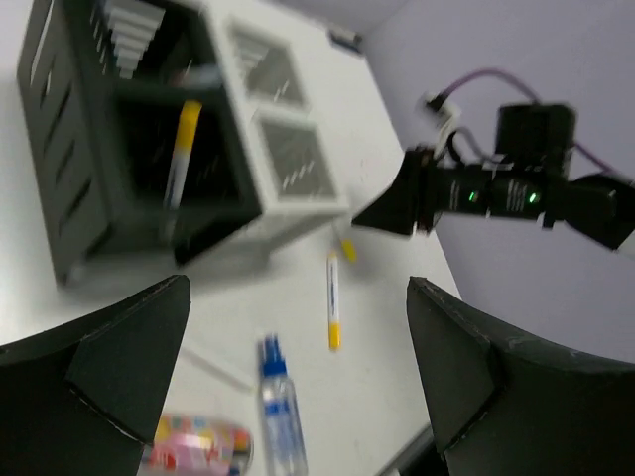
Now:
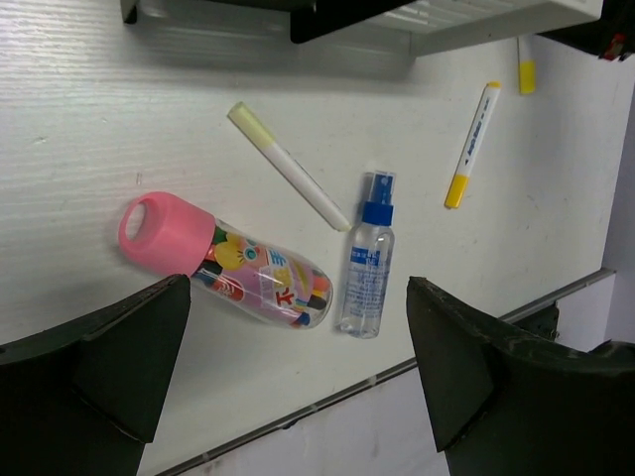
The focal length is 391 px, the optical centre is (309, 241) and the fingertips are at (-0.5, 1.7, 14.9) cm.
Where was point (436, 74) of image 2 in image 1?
[286, 261]
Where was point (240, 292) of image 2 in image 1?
[173, 460]
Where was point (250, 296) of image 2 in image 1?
[182, 460]
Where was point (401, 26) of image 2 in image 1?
[250, 240]
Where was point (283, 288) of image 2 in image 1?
[209, 446]
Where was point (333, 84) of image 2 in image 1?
[213, 286]
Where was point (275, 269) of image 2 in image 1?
[199, 432]
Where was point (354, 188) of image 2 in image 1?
[251, 356]
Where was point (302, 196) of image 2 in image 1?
[210, 373]
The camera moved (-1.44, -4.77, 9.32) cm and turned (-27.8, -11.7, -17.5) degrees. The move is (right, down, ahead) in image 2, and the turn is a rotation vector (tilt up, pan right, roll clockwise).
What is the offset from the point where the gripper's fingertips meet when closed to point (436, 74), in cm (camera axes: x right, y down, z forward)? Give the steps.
Match in image 1: (286, 261)
Lens distortion: small
Corrected for the turn = (286, 261) rotated by (27.8, 11.7, 17.5) degrees = (395, 66)
Parallax in x = 395 - 436 = -41 px
Pixels from centre = 395 - 309 = 86 px
Depth = (focal length * move right - pixels from centre * move ahead) / parallax = (391 * (-1.44) - 86 * 9.32) / (-41) = (-563.04 - 801.52) / (-41) = -1364.56 / (-41) = 33.3 cm
Right of the camera = (x - centre x) * depth / focal length = (436 - 309) * 33.3 / 391 = 10.8 cm
Down from the camera = (y - centre y) * depth / focal length = (74 - 241) * 33.3 / 391 = -14.2 cm
Offset = (right, down, depth) - fingertips = (10.8, -14.2, 33.3) - (-0.5, 1.7, 14.9) = (11.3, -15.9, 18.4) cm
Between the fingers? no
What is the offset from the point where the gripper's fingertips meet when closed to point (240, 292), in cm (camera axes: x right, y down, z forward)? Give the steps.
Match in image 1: (173, 460)
Lens distortion: small
Corrected for the turn = (173, 460) rotated by (27.8, 11.7, 17.5) degrees = (244, 217)
Parallax in y = 217 - 292 = -75 px
Pixels from centre = 217 - 241 = -24 px
Depth = (focal length * move down - pixels from centre * move ahead) / parallax = (391 * (-4.77) - (-24) * 9.32) / (-75) = (-1865.07 - (-223.68)) / (-75) = -1641.39 / (-75) = 21.9 cm
Right of the camera = (x - centre x) * depth / focal length = (240 - 309) * 21.9 / 391 = -3.9 cm
Down from the camera = (y - centre y) * depth / focal length = (292 - 241) * 21.9 / 391 = 2.9 cm
Offset = (right, down, depth) - fingertips = (-3.9, 2.9, 21.9) - (-0.5, 1.7, 14.9) = (-3.4, 1.2, 7.0) cm
Between the fingers? no
